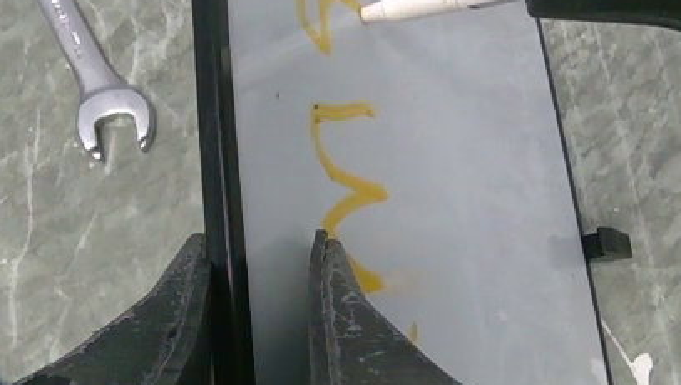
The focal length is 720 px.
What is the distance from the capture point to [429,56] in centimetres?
23.6

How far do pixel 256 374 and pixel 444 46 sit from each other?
0.538 feet

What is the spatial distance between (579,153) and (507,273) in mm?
178

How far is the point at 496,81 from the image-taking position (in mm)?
305

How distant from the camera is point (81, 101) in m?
0.403

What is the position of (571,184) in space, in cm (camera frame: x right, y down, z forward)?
(12.7, -0.5, 40.6)

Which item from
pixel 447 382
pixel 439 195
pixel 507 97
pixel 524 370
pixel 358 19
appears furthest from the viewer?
pixel 507 97

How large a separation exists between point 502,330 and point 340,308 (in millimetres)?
154

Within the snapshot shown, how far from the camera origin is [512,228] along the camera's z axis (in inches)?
11.11

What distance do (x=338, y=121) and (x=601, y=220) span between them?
0.921 ft

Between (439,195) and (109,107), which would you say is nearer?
(439,195)

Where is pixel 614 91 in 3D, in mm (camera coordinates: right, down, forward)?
(159, -59, 426)

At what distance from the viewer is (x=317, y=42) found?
167 mm

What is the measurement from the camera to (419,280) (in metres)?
0.191

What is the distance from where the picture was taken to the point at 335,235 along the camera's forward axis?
157 mm

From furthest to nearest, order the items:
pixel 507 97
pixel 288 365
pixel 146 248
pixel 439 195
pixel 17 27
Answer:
pixel 17 27 > pixel 146 248 > pixel 507 97 > pixel 439 195 > pixel 288 365

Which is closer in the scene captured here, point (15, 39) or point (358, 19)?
point (358, 19)

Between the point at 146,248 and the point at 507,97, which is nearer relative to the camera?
the point at 507,97

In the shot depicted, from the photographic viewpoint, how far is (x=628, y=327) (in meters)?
0.395

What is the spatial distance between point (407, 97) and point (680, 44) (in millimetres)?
294

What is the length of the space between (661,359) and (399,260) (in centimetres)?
27.0

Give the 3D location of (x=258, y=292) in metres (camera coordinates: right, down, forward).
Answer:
(-0.015, 0.017, 0.127)

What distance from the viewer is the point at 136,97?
0.403 m
